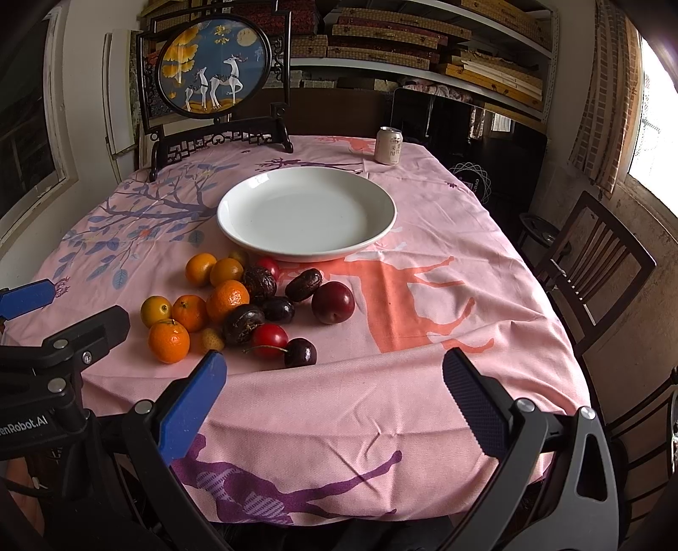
The camera sees the spot at pixel (226, 403) at a depth of 0.17m.
The spot at pixel (324, 276) appears at a camera distance of 0.29m.
Straight-line distance, the spot at pixel (355, 369) to the spot at pixel (324, 276): 0.13m.
The Euclidean distance from the spot at pixel (215, 204) to the spot at pixel (459, 374) measures 0.43m.
As far as I can tell, the spot at pixel (478, 421) is 0.07m from the camera.
How much farther the spot at pixel (215, 204) is than the spot at pixel (355, 369) from the camera: 0.20m.
